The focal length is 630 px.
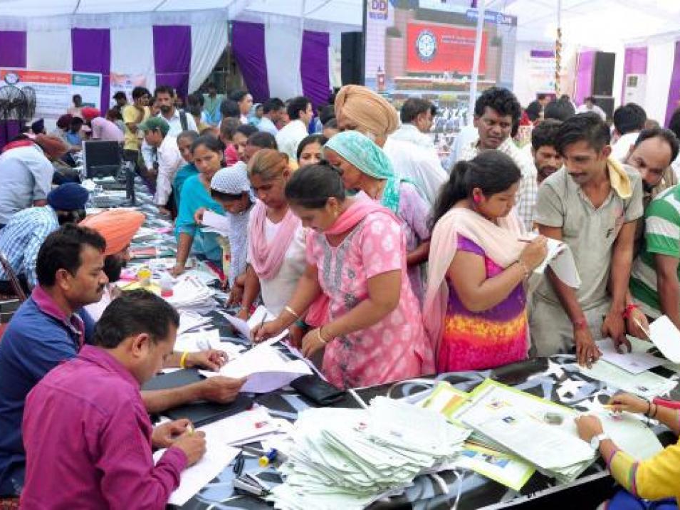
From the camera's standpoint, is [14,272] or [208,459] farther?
[14,272]

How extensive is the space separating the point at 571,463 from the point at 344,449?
522 mm

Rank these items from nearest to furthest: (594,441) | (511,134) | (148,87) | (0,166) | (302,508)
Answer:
(302,508)
(594,441)
(511,134)
(0,166)
(148,87)

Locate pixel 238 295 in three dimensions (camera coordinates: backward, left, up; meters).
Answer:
(-2.72, 0.44, -0.17)

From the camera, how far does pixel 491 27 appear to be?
5709mm

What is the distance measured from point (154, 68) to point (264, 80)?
2281 millimetres

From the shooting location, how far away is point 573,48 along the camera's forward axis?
14.4m

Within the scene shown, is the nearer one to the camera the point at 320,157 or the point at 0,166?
the point at 320,157

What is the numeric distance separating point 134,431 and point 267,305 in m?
1.22

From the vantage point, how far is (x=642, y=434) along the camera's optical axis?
5.33ft

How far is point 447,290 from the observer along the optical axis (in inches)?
78.6

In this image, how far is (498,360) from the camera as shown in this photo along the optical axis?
2.00m

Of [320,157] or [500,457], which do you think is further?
[320,157]

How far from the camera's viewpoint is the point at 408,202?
2415 mm

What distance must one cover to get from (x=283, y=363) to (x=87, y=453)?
65 centimetres

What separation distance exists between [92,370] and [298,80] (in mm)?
12965

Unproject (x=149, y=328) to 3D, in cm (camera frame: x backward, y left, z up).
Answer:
(-140, 42, -16)

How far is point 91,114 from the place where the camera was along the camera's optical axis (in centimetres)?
991

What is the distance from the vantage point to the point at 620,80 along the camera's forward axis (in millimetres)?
14294

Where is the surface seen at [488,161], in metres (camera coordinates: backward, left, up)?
(-1.88, -0.44, 0.28)

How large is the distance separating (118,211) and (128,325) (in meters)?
1.73

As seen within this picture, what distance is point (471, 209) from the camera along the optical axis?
1962mm

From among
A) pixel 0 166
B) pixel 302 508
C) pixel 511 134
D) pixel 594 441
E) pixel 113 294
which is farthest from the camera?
pixel 0 166
